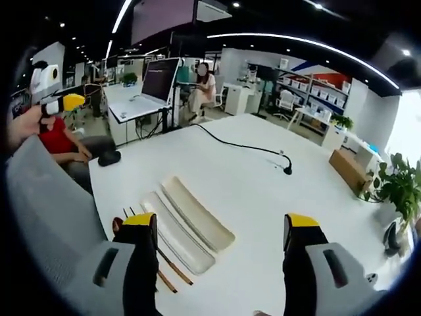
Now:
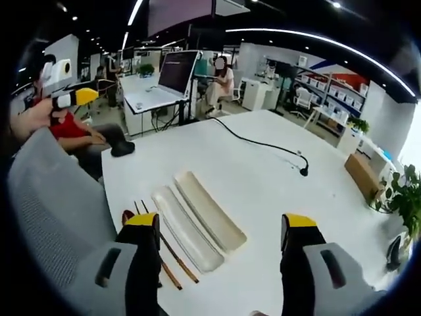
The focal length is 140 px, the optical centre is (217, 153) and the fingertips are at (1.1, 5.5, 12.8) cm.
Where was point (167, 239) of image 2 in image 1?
[158, 243]
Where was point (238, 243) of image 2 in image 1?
[227, 243]
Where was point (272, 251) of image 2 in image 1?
[263, 249]
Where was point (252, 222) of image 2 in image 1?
[239, 222]
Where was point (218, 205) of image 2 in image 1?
[204, 207]
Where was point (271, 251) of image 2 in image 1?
[261, 248]
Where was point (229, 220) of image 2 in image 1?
[217, 221]
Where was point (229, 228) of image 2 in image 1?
[217, 228]
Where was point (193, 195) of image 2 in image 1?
[179, 199]
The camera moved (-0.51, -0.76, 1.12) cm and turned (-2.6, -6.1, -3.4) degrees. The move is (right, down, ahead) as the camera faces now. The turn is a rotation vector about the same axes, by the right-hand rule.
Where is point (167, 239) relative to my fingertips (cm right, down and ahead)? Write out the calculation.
Same point in image 1: (158, 243)
Lens distortion: too large to triangulate
Depth ≈ 23.9 cm
Right of the camera ≈ -10.5 cm
Down from the camera ≈ 17.9 cm
Offset = (right, down, depth) - fingertips = (-10.5, 17.9, 23.9) - (1.1, 5.5, 12.8) = (-11.6, 12.4, 11.1) cm
Between the fingers? no
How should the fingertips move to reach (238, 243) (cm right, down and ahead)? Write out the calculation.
Same point in image 1: (227, 243)
Lens distortion: too large to triangulate
Depth ≈ 24.5 cm
Right of the camera ≈ 4.3 cm
Down from the camera ≈ 18.8 cm
Offset = (right, down, depth) - fingertips = (4.3, 18.8, 24.5) - (1.1, 5.5, 12.8) = (3.2, 13.3, 11.7) cm
Between the fingers? no
